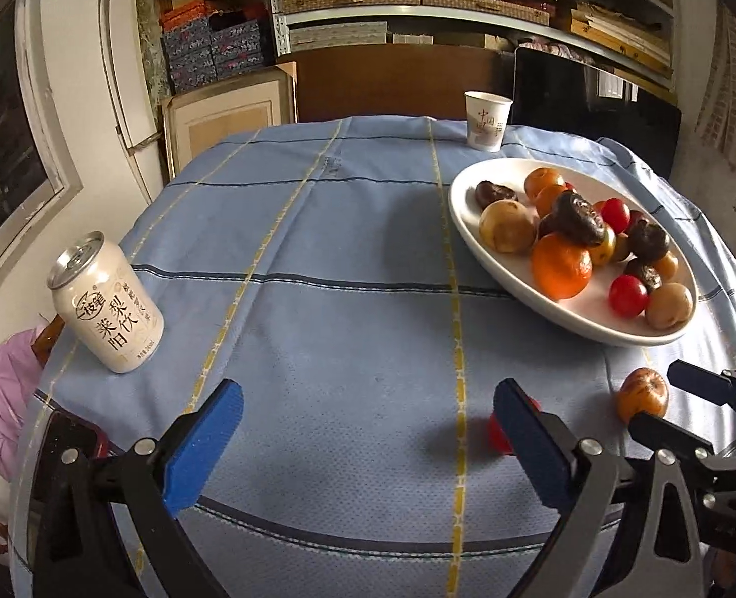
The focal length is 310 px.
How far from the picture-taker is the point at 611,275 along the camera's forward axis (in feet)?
0.678

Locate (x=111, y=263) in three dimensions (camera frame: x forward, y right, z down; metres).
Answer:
(0.143, -0.160, -0.022)

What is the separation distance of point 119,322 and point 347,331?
153 mm

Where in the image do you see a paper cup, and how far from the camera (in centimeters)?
[487, 120], 36.4 centimeters

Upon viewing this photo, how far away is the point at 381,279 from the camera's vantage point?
0.223 metres

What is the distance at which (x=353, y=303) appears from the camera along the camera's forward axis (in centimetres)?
21.1

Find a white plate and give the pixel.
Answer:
[465, 222]

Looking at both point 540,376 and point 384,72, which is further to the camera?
point 384,72

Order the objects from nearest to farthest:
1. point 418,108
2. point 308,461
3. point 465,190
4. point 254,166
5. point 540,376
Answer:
point 308,461
point 540,376
point 465,190
point 254,166
point 418,108

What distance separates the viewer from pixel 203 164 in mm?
409

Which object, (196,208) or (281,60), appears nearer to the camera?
(196,208)

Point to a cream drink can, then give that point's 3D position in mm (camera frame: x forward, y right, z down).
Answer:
(106, 304), at (139, -159, 3)

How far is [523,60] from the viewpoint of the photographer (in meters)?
0.783

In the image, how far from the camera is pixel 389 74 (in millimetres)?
974

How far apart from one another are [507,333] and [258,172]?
0.359 metres

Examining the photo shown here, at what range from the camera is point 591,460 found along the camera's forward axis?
5.6 centimetres

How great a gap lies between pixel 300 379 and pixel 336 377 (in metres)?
0.021

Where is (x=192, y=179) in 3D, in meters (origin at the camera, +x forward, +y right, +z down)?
(0.370, -0.254, -0.172)

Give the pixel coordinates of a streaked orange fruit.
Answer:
(642, 400)

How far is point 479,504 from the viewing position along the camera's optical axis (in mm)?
119

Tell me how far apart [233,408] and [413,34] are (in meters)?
1.394
